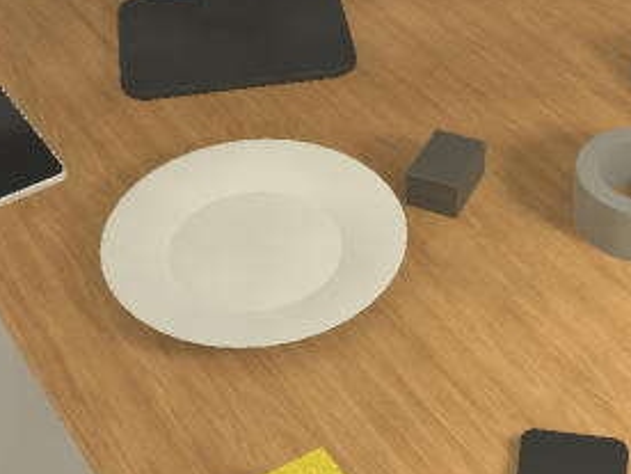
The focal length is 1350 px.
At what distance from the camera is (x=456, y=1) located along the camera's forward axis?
4.334 ft

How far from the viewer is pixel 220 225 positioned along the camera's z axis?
108.6cm

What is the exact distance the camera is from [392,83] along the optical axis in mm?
1224

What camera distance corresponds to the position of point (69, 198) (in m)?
1.127

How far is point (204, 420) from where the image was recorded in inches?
37.14

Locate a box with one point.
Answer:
(444, 172)

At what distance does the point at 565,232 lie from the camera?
1.066 meters

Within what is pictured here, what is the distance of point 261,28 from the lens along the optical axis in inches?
50.52

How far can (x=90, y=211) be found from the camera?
1112 millimetres
